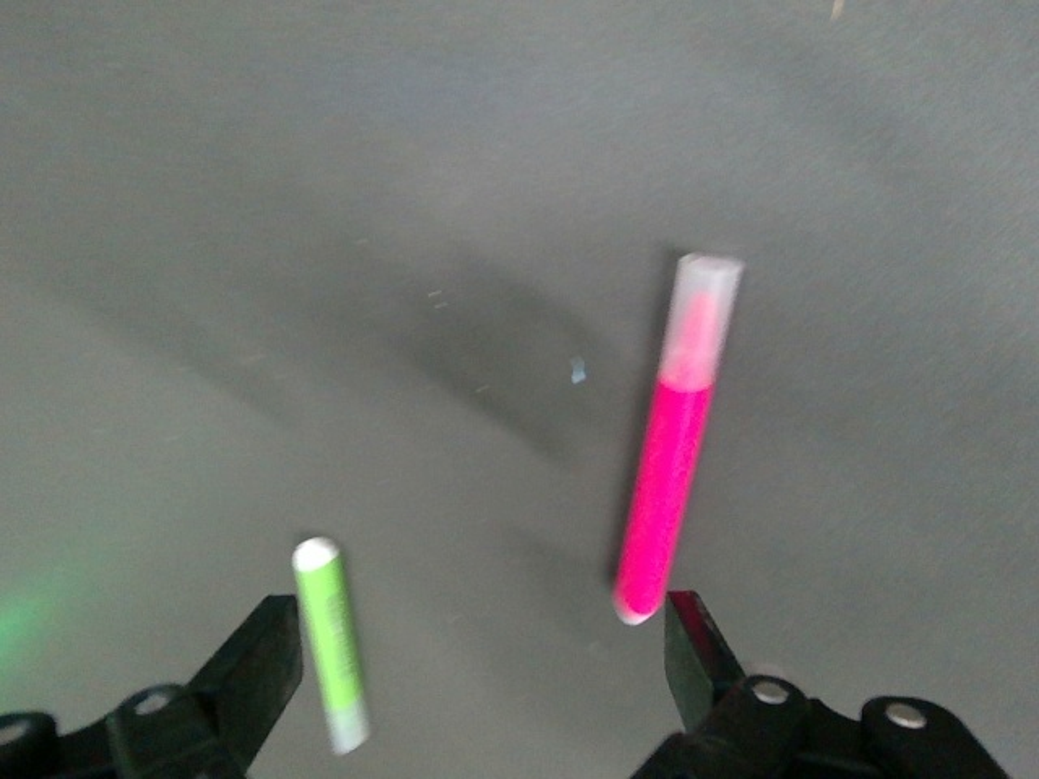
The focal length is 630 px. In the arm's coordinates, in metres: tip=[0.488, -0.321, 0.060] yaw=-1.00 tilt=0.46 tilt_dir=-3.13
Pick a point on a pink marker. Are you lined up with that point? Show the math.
Pink marker: pixel (708, 279)
Going straight down, the gripper lands at: (542, 487)
Gap right in the image ≈ 0.049 m
Gap up in the image ≈ 0.079 m
Image right, in the arm's axes = (cos(yaw), sin(yaw)) = (cos(-1.00), sin(-1.00)) = (0.540, -0.841)
Image up, in the arm's axes = (-sin(yaw), cos(yaw)) = (0.841, 0.540)
Move = gap right * image right + gap up * image up = 0.049 * (0.540, -0.841) + 0.079 * (0.841, 0.540) = (0.093, 0.001) m
Goal = tip + move = (0.488, -0.321) + (0.093, 0.001) = (0.581, -0.320) m
Distance to move = sqrt(0.093^2 + 0.001^2) = 0.093 m
Lined up (within 0.02 m)? 0.093 >= 0.02, so no
